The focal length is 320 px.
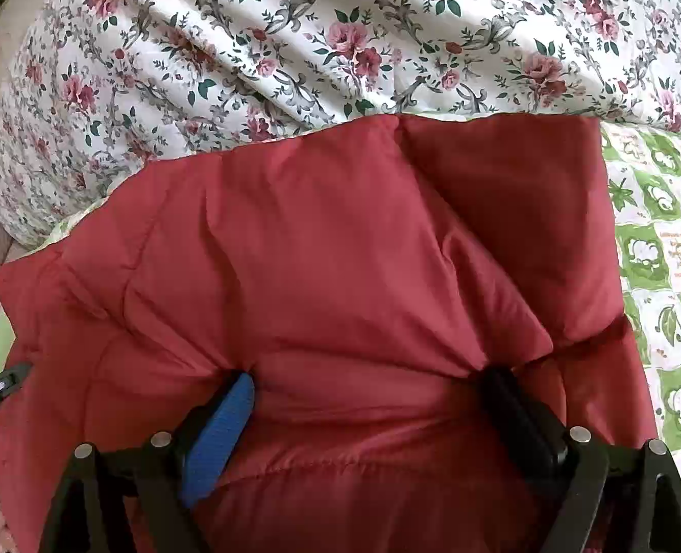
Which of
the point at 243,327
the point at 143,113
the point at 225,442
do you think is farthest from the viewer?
the point at 143,113

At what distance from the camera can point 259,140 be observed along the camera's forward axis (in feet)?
0.822

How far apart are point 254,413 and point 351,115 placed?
22.4 centimetres

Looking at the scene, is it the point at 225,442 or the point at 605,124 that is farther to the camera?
the point at 605,124

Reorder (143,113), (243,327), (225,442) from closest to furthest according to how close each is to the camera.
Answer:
(225,442)
(243,327)
(143,113)

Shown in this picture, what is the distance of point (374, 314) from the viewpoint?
9.7cm

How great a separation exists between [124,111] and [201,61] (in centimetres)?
10.1

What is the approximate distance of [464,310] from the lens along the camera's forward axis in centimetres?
9.7

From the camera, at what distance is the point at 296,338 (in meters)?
0.105

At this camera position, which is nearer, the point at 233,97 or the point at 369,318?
the point at 369,318

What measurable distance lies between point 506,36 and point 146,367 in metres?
0.282

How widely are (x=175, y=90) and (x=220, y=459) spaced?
0.274 meters

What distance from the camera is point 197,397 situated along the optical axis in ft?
0.346

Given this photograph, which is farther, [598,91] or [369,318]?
[598,91]

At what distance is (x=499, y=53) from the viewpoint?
0.162 metres

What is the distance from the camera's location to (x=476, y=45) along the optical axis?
0.163 metres

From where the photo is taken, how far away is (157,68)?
0.629ft

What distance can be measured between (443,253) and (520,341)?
0.039 m

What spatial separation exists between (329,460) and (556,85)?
0.276 meters

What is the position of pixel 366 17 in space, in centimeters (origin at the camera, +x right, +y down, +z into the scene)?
(1.3, -18.7, 16.9)

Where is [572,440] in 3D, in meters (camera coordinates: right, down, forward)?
(0.059, 0.042, 0.057)

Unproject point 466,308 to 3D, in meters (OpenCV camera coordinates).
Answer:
(0.041, 0.010, 0.097)

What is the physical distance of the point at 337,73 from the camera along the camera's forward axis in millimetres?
204
